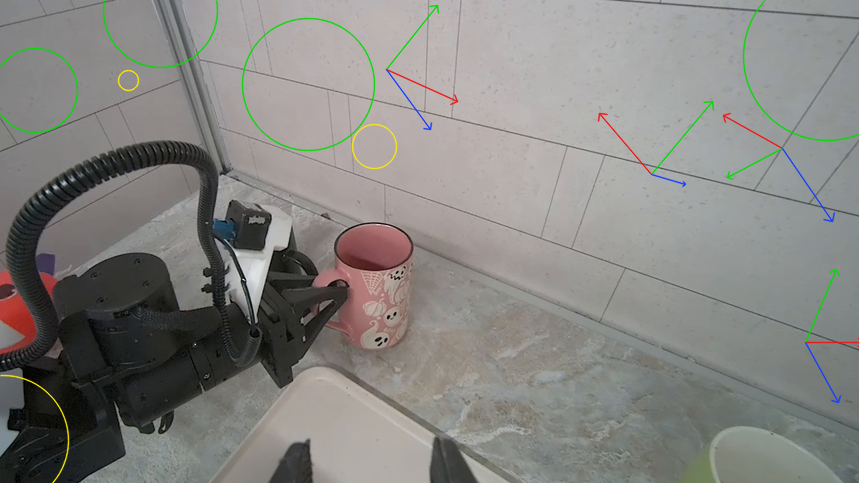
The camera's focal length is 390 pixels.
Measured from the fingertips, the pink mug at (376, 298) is 323 millimetres away.
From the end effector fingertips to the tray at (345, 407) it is 369 millimetres.
